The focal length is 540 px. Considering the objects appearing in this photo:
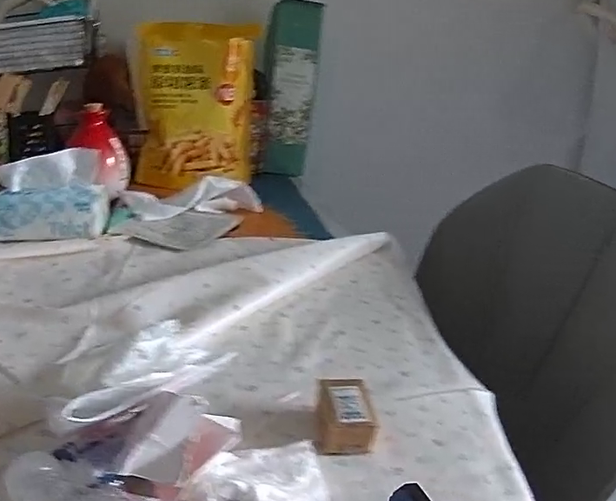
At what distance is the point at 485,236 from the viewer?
79.2cm

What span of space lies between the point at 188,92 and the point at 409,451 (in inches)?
26.80

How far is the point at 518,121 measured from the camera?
1195 millimetres

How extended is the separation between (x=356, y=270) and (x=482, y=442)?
0.957 feet

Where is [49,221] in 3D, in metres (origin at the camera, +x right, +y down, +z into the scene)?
(-0.297, -0.041, 0.572)

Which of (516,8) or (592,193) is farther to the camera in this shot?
(516,8)

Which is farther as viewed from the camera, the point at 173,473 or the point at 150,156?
the point at 150,156

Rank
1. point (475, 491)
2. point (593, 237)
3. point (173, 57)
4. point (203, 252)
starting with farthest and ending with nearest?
point (173, 57), point (593, 237), point (203, 252), point (475, 491)

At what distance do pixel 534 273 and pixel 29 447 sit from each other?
686 millimetres

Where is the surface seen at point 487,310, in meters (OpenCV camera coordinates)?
(0.275, 0.079, 0.776)

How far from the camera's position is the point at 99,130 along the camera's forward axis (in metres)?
0.72

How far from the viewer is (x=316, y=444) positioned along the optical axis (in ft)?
1.10

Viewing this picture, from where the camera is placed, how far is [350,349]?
45.8 centimetres

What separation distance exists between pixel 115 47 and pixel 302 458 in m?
0.96

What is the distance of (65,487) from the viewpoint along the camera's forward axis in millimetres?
229

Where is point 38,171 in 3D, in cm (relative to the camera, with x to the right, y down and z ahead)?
(-31.7, -10.5, 58.5)

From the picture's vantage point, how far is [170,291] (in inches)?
18.37

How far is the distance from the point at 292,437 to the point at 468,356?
51.8 cm

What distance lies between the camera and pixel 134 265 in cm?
54.9

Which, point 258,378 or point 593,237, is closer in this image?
point 258,378

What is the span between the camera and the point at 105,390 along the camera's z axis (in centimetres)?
22.3

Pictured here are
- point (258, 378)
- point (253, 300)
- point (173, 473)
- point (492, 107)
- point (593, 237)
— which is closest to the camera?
point (173, 473)

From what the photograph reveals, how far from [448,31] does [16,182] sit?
947 millimetres
